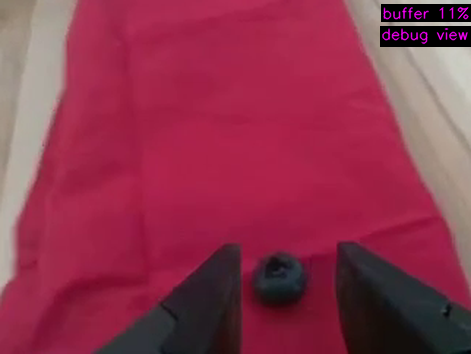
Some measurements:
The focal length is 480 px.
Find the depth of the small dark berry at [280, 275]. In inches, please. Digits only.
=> 5.1
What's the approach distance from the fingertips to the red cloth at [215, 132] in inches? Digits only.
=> 2.6
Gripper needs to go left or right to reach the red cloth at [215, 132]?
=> left
